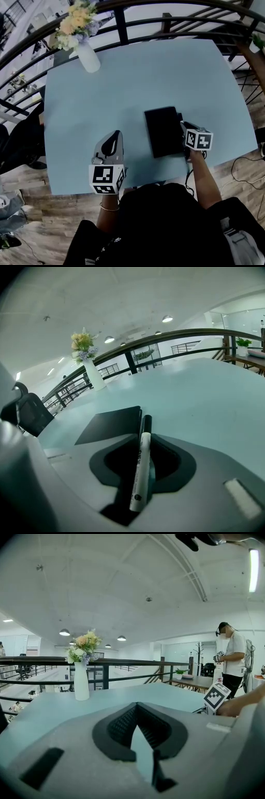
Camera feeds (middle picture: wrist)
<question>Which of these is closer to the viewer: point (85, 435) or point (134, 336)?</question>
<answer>Point (85, 435) is in front.</answer>
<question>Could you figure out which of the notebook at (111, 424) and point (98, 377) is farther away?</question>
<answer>Point (98, 377).</answer>
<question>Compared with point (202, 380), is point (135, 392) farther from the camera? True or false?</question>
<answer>true</answer>
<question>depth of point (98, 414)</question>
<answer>Its depth is about 22.6 cm.</answer>
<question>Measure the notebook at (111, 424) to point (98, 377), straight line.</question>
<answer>Approximately 49.0 cm.</answer>
